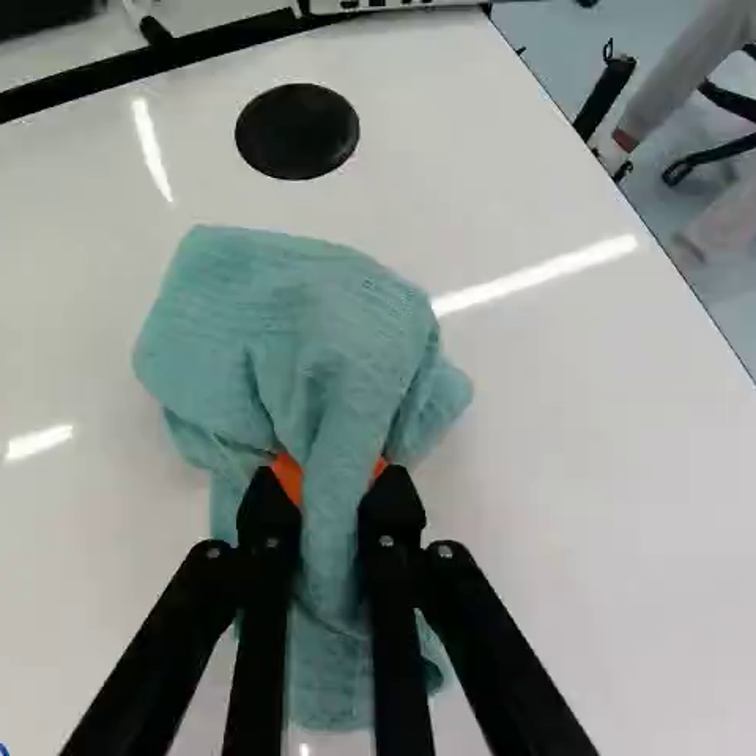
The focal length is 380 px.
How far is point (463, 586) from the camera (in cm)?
11.1
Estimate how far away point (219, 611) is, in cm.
12.1
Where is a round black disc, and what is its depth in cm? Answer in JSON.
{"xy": [298, 129], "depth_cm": 27.2}
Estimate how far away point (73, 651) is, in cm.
18.6
